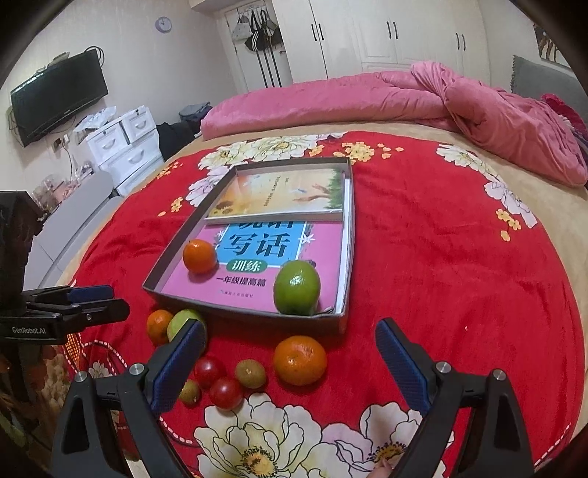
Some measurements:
**Question:** How far does the grey shallow box at pixel <243, 316> lie from the point of view of this shot?
**Answer:** 7.3 in.

**Question:** How far does the small yellowish fruit at pixel <189, 392> lie from the point of view of this shot?
**Answer:** 6.2 in.

**Question:** How far does the kiwi at pixel <250, 373> lie from the point of view of this shot?
**Answer:** 6.3 in.

**Question:** How far does the spot at pixel <402, 247> lie from the point of view of this shot?
**Answer:** 9.0 in.

**Question:** How far does the green fruit at pixel <297, 287> lie from the point of view of this shot?
**Answer:** 6.9 in.

**Question:** How far does the spot at pixel <449, 309> lie from the point of view of this shot?
**Answer:** 6.5 in.

